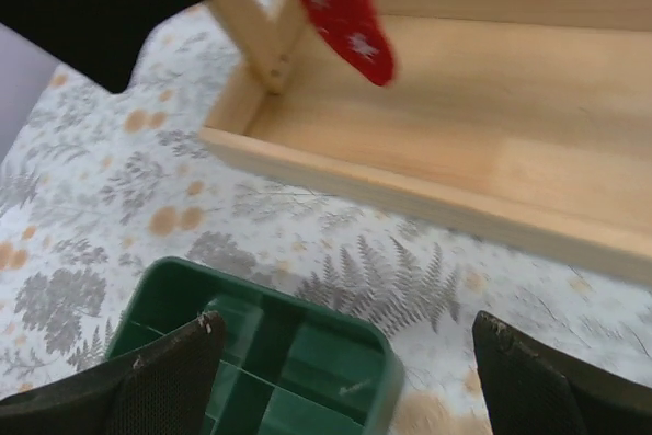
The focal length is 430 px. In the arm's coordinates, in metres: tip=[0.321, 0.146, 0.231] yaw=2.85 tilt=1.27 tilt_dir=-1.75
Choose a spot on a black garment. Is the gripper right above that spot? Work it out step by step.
Black garment: at (95, 35)
Spot straight below the gripper: (443, 385)
Error right in the image ≈ -0.187 m
Error up in the image ≈ 0.217 m
Image right, in the arm's axes = (cos(yaw), sin(yaw)) = (cos(2.85), sin(2.85)) = (-0.958, 0.287)
Image up, in the arm's axes = (-sin(yaw), cos(yaw)) = (-0.287, -0.958)
Move = error right · image right + error up · image up = -0.187 · (-0.958, 0.287) + 0.217 · (-0.287, -0.958) = (0.117, -0.262) m
Goal = tip + move = (0.321, 0.146) + (0.117, -0.262) = (0.438, -0.116) m
Distance to move = √(0.117² + (-0.262)²) = 0.287 m
Lined up (within 0.02 m)? 0.287 ≥ 0.02, so no
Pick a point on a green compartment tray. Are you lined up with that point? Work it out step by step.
Green compartment tray: at (308, 387)
Spot straight below the gripper: (443, 385)
Error right in the image ≈ -0.114 m
Error up in the image ≈ 0.002 m
Image right, in the arm's axes = (cos(yaw), sin(yaw)) = (cos(2.85), sin(2.85)) = (-0.958, 0.287)
Image up, in the arm's axes = (-sin(yaw), cos(yaw)) = (-0.287, -0.958)
Move = error right · image right + error up · image up = -0.114 · (-0.958, 0.287) + 0.002 · (-0.287, -0.958) = (0.109, -0.035) m
Goal = tip + move = (0.321, 0.146) + (0.109, -0.035) = (0.430, 0.111) m
Distance to move = √(0.109² + (-0.035)²) = 0.114 m
Lined up (within 0.02 m)? 0.114 ≥ 0.02, so no
